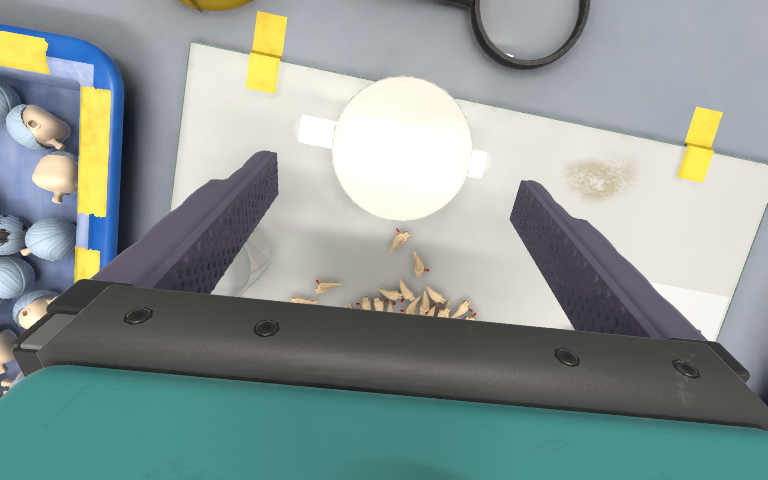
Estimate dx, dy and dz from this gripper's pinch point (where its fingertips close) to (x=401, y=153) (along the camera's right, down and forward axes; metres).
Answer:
(0.003, -0.024, 0.024)

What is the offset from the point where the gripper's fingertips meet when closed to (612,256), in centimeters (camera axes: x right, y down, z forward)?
(7.4, 3.5, -7.0)

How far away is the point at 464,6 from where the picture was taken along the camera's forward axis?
0.894 ft

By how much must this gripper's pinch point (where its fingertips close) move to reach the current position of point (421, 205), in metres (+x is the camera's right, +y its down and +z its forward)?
(0.016, 0.007, 0.030)

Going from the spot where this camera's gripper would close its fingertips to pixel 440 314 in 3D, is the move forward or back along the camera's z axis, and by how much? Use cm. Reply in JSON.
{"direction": "forward", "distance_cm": 10.5}

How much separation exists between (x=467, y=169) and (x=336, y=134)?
8.2 centimetres

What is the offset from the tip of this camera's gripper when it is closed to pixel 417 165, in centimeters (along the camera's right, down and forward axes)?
(1.3, -1.7, 2.6)

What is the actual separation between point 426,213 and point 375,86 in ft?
0.267

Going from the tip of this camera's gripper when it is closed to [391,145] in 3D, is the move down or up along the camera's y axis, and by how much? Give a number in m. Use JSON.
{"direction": "up", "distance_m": 0.028}

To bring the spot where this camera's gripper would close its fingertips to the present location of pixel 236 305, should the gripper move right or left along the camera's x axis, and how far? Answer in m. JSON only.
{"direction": "left", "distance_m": 0.037}

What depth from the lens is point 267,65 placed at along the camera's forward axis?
0.279m

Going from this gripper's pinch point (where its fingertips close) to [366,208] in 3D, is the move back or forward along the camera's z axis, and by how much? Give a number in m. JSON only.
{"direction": "forward", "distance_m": 0.030}

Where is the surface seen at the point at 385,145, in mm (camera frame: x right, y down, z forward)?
(1, -57, 229)

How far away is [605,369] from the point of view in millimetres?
73

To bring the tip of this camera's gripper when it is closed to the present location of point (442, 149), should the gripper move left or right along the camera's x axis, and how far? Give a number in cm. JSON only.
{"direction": "right", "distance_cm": 2.8}

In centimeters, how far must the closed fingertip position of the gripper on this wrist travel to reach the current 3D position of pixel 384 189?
2.9

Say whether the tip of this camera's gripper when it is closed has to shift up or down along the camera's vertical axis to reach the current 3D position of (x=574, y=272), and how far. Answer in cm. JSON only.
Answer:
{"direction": "down", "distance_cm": 4.1}

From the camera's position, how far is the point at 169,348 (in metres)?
0.066

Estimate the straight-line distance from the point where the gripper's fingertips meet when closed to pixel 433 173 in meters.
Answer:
0.037

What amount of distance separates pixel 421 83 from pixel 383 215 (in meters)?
0.081
